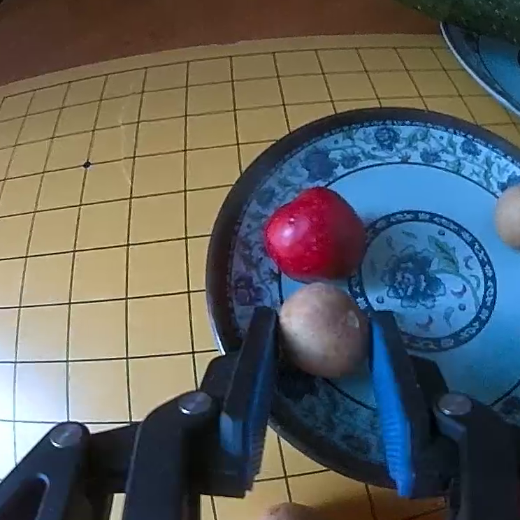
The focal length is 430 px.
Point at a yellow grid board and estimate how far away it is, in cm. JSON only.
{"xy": [59, 300], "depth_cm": 13.7}
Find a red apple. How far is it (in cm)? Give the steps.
Location: (315, 237)
Edge pixels: (277, 266), (355, 213)
Size in the image = √((355 − 277)² + (266 − 213)²) = 94 px
Actual size ≈ 2.9 cm
Depth = focal length × actual size ÷ size in the image = 430 × 2.9 ÷ 94 = 13.3 cm
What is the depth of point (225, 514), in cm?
10.3
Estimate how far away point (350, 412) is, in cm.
12.0
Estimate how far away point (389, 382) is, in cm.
8.9
